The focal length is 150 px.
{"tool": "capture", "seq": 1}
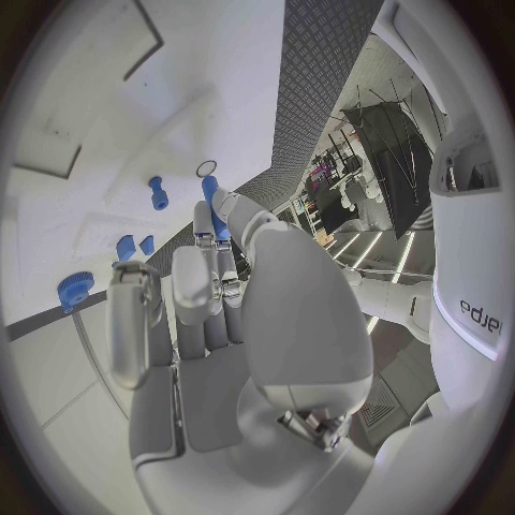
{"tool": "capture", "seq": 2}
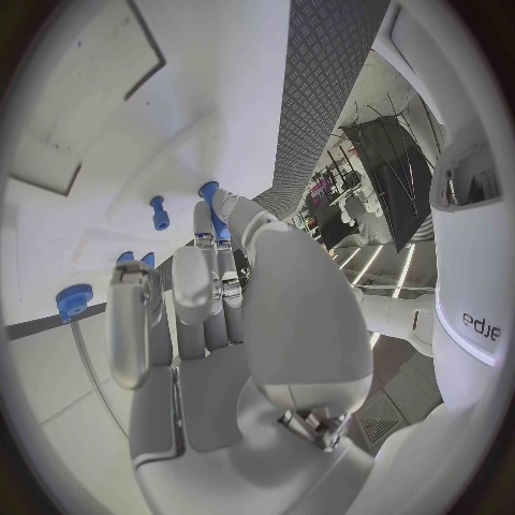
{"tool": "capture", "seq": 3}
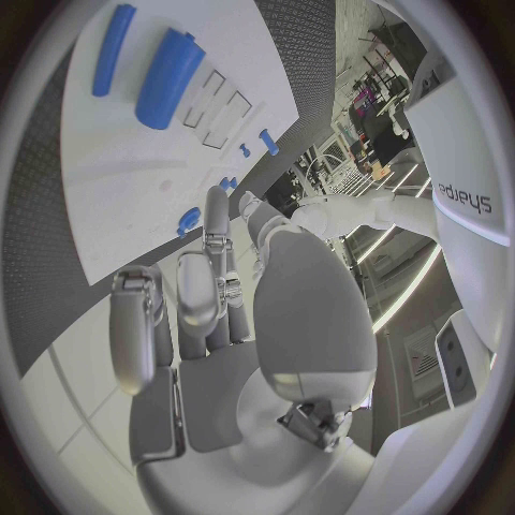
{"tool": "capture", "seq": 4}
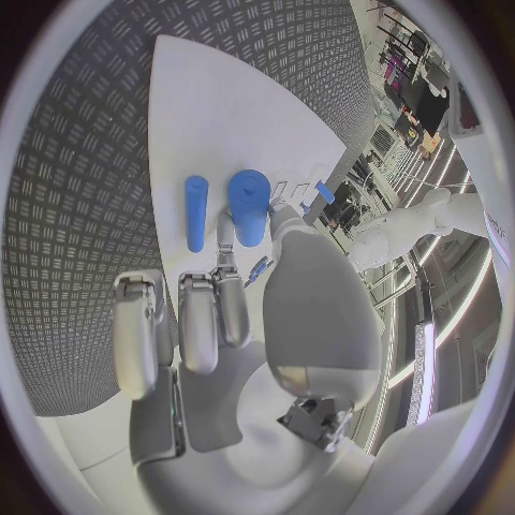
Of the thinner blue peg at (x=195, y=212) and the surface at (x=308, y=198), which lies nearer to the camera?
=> thinner blue peg at (x=195, y=212)
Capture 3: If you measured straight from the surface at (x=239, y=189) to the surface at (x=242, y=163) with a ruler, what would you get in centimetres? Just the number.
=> 14.9
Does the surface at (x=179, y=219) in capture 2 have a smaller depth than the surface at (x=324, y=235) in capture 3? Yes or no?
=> yes
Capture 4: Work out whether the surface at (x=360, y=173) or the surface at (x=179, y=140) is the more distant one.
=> surface at (x=360, y=173)
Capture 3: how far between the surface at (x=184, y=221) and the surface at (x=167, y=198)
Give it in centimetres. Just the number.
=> 10.1
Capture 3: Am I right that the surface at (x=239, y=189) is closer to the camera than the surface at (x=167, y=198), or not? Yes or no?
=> no
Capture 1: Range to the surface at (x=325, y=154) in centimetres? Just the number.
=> 193.8
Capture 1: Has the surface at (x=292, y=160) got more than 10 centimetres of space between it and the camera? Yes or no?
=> yes
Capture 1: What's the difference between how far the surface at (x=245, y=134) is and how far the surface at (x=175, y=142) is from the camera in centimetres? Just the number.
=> 3.8
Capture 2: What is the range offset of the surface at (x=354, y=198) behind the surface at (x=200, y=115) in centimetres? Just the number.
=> 179.9
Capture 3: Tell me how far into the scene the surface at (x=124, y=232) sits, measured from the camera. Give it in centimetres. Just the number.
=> 17.9
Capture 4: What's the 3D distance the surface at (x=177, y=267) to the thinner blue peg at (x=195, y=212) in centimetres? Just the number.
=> 7.1
